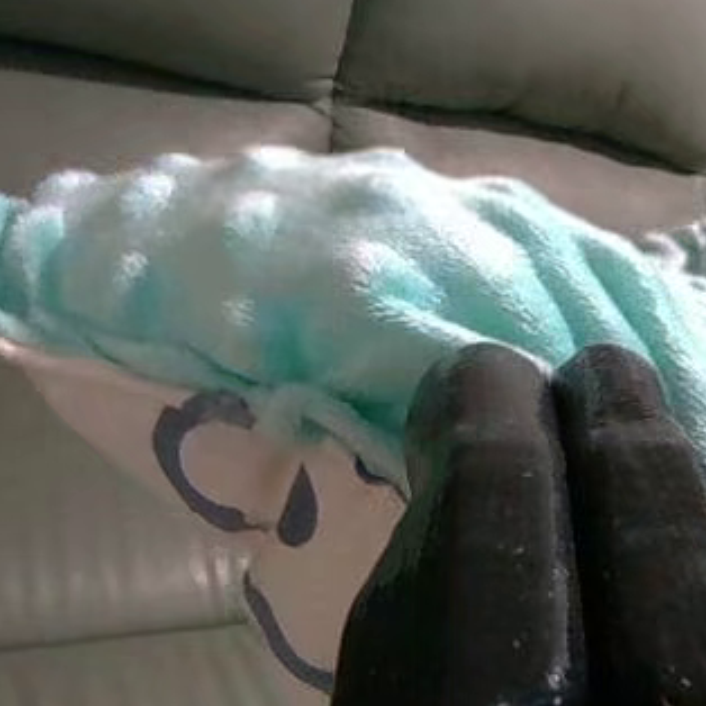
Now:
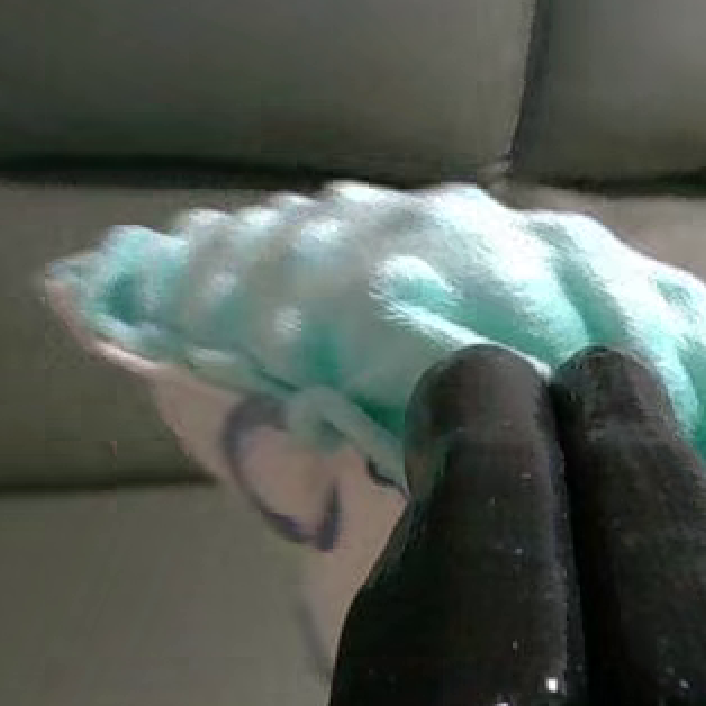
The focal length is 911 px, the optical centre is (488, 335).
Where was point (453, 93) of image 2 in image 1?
[282, 10]
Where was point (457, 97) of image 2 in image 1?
[286, 14]
